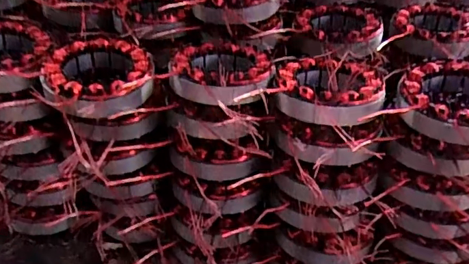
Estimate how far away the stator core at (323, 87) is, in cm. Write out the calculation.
Opposite edges: (274, 84), (385, 91)
Actual size ≈ 8.9 cm
Apparent size = √((385 − 274)² + (91 − 84)²) = 111 px
Focal length ≈ 480 px
Depth = focal length × actual size / apparent size = 480 × 8.9 / 111 = 38.5 cm
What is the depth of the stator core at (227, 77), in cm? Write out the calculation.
Opposite edges: (168, 69), (273, 69)
Actual size ≈ 8.8 cm
Apparent size = 273 − 168 = 105 px
Depth = focal length × actual size / apparent size = 480 × 8.8 / 105 = 40.2 cm
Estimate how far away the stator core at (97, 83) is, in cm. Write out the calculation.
Opposite edges: (40, 80), (153, 80)
Actual size ≈ 9.2 cm
Apparent size = 153 − 40 = 113 px
Depth = focal length × actual size / apparent size = 480 × 9.2 / 113 = 39.1 cm
